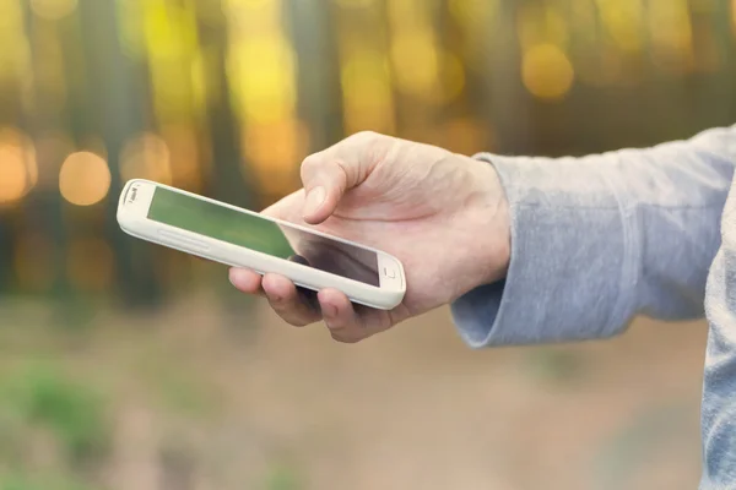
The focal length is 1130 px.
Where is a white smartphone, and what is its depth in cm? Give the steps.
Pixel: (260, 243)
Opposite edges: (120, 201), (405, 287)
Size in the image = sqrt((405 - 120)**2 + (287 - 201)**2) = 298 px
Real size ~ 12.7 cm
Distance = focal length * real size / size in the image = 1130 * 12.7 / 298 = 48.2 cm
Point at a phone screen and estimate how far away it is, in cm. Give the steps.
Pixel: (264, 237)
Opposite edges: (151, 202), (377, 271)
Size in the image = sqrt((377 - 151)**2 + (271 - 202)**2) = 236 px
Real size ~ 10.3 cm
Distance = focal length * real size / size in the image = 1130 * 10.3 / 236 = 49.3 cm
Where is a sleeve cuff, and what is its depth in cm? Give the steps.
Pixel: (555, 257)
Opposite edges: (528, 343), (584, 162)
Size in the image = sqrt((584 - 528)**2 + (343 - 162)**2) = 189 px
Real size ~ 9.0 cm
Distance = focal length * real size / size in the image = 1130 * 9.0 / 189 = 53.8 cm
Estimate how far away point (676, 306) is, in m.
0.553
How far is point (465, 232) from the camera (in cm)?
53.2
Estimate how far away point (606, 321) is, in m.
0.543
